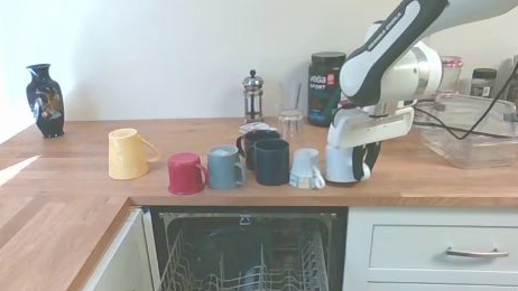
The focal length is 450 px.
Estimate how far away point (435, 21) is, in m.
0.630
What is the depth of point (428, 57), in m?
0.772
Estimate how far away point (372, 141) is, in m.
0.954
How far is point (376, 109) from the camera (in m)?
0.893
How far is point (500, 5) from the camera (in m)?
0.592
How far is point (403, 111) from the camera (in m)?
0.933
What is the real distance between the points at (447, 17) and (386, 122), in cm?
34.9
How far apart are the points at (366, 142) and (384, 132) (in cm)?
4.7
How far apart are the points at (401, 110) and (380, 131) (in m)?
0.060
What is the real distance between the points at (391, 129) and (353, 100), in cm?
22.6
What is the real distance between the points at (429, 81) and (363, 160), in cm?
25.0
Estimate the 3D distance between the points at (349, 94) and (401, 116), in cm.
24.1
